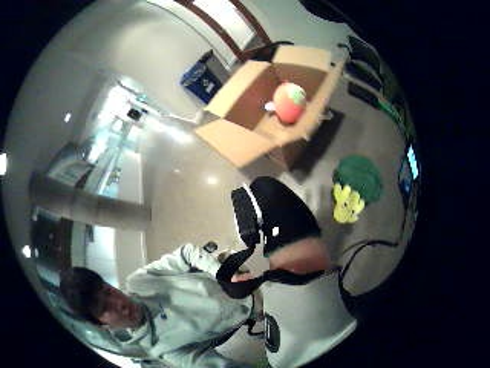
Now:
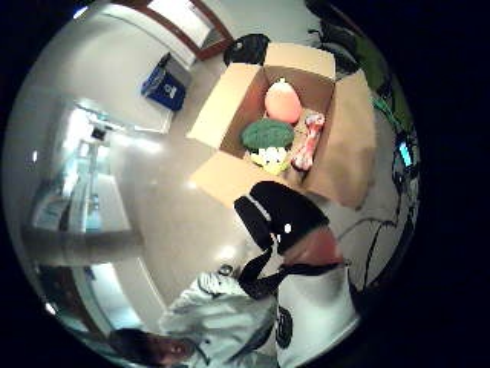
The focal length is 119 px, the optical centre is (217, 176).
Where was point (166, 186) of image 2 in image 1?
[185, 171]
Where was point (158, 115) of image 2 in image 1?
[193, 106]
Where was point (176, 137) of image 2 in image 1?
hidden
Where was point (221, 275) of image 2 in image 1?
[205, 250]
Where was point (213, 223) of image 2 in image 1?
[219, 214]
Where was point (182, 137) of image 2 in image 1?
hidden
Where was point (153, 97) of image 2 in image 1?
[191, 88]
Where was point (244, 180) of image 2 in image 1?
[232, 135]
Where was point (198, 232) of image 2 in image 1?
[202, 219]
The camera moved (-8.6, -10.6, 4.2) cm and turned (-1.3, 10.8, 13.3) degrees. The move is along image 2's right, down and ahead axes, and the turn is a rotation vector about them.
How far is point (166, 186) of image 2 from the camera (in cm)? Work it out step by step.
Match in image 1: (185, 171)
Lens distortion: small
Corrected for the turn = (185, 171) rotated by (1.3, -10.8, -13.3) degrees = (159, 179)
Disparity in x = 159 - 166 = -7 px, too small to triangulate
Estimated depth ≈ 169.4 cm
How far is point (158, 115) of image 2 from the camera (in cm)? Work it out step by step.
Match in image 1: (193, 106)
Lens distortion: too large to triangulate
Estimated depth ≈ 169.9 cm
